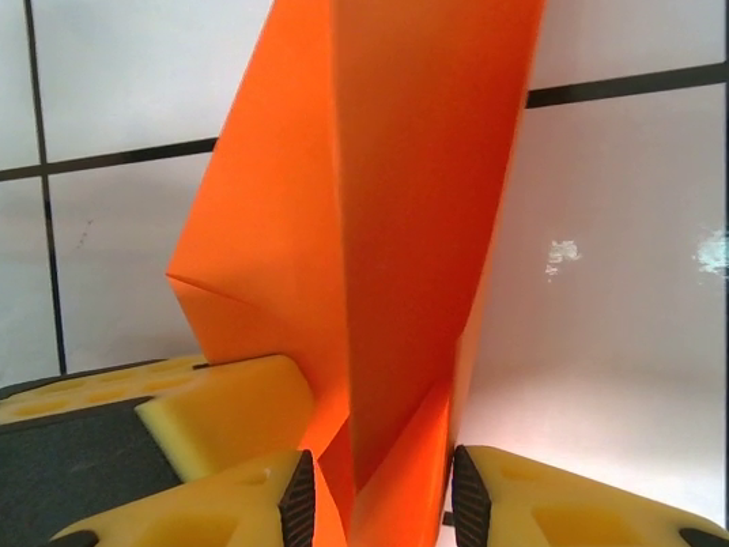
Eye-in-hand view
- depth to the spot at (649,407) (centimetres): 11.3
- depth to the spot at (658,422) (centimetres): 11.2
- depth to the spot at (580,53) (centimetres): 11.3
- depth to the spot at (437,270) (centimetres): 9.2
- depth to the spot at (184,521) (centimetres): 7.0
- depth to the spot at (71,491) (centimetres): 9.2
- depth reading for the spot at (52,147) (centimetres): 18.2
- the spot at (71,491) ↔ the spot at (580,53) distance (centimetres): 13.0
